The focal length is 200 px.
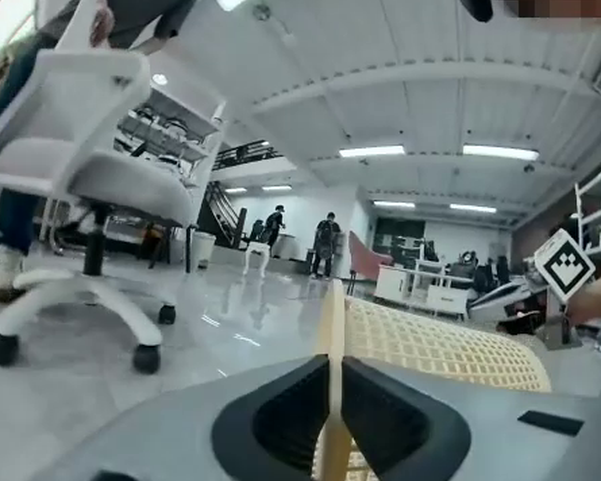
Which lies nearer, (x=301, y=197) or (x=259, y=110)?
(x=259, y=110)

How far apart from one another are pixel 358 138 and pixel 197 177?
300.3cm

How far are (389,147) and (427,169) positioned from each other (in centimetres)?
164.6

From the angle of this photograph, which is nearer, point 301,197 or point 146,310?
point 146,310

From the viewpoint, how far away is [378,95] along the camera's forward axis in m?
2.592

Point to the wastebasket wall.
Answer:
(442, 347)

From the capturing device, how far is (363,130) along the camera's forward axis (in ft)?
11.474

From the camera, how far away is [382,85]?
2388 mm

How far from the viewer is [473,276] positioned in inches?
128.42

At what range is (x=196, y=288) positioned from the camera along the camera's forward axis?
1.274 metres

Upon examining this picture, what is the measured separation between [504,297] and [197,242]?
2576mm

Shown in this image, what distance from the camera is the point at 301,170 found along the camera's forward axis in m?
5.281

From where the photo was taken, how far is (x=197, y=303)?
95.3 centimetres

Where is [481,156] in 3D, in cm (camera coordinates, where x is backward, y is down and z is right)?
(-279.1, -167.5, 329.0)

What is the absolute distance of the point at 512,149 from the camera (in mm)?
1948

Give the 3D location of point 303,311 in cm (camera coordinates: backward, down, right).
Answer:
(-119.1, 42.8, 1.0)

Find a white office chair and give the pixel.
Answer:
[91,170]

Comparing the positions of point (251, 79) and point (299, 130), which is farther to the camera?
point (299, 130)

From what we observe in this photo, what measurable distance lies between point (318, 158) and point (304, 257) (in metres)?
2.693
